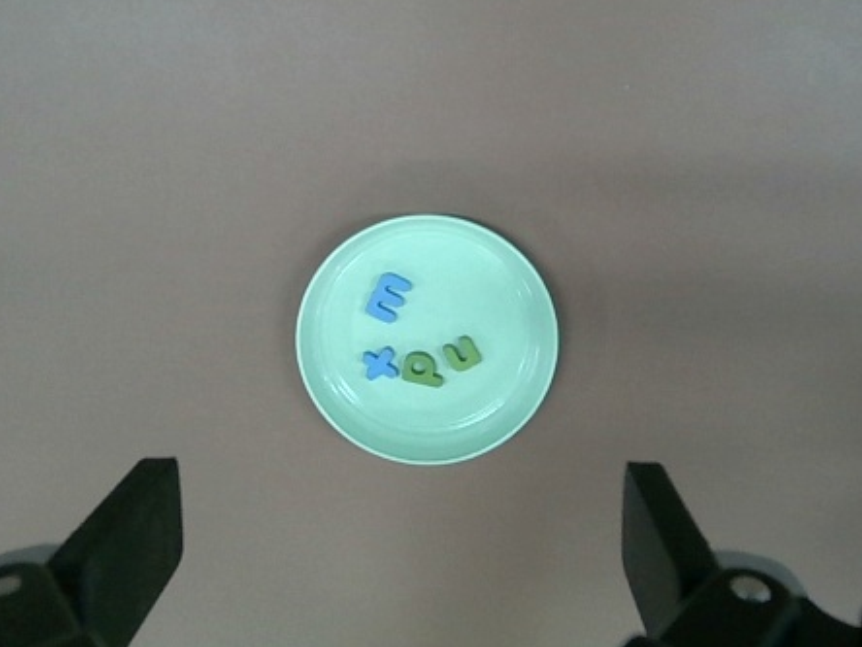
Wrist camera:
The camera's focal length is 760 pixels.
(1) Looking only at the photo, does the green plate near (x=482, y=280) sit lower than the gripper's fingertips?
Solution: no
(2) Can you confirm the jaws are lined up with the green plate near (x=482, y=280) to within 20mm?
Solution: no
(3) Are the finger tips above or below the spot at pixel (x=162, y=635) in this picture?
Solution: above
